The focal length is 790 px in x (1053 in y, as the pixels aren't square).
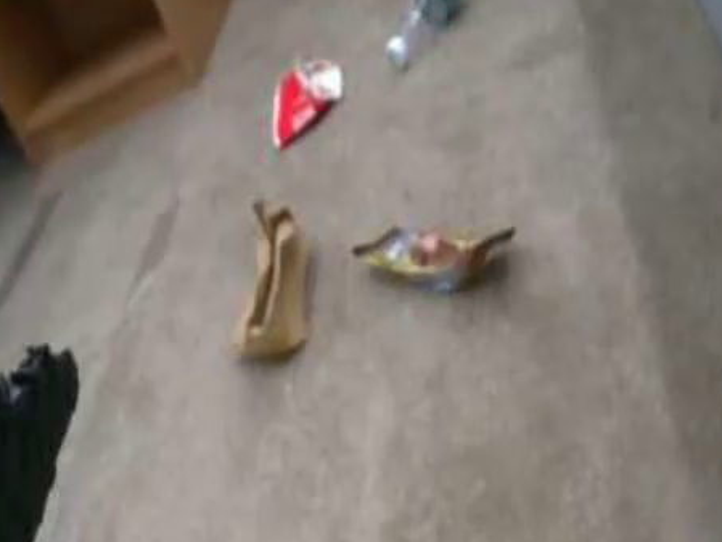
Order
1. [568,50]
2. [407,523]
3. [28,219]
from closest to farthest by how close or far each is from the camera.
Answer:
[407,523] → [568,50] → [28,219]

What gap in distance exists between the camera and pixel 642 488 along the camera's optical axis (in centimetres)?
56.7

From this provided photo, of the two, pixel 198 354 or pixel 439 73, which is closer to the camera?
pixel 198 354

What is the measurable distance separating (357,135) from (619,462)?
60.5cm

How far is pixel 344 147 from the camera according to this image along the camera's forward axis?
3.596ft

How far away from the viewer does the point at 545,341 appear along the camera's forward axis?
70.1 centimetres

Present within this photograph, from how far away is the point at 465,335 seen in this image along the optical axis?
753 mm

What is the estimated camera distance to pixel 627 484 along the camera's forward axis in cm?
57.3

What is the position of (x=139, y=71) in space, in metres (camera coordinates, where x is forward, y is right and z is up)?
(1.524, -0.428, 0.285)

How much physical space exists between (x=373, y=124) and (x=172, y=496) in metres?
0.501

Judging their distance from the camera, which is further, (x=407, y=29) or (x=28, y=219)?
(x=28, y=219)

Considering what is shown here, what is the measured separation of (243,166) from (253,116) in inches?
5.13

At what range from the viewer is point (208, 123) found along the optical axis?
137.2cm

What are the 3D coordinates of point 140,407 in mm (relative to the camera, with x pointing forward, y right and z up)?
(907, -261, -122)

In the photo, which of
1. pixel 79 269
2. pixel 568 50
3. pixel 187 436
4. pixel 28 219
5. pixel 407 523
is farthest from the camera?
pixel 28 219

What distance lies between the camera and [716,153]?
76.7cm

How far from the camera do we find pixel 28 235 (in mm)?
1408

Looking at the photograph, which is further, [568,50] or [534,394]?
[568,50]

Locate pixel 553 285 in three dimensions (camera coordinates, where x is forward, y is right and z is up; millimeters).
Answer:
(747, 182, -12)

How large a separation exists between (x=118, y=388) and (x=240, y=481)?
280 mm

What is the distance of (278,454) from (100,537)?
0.207m

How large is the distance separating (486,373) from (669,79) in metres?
0.355

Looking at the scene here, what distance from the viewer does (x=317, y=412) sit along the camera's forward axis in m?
0.770
